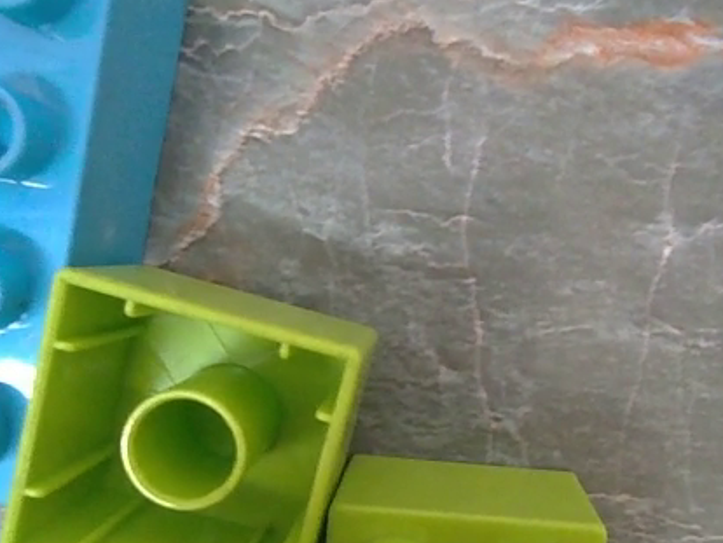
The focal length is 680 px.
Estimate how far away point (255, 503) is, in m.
0.084
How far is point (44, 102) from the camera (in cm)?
6.9
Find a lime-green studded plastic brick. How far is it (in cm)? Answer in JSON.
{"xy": [191, 419], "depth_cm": 8.0}
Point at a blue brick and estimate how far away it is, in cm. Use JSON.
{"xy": [35, 39], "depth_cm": 6.8}
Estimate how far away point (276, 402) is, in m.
0.083
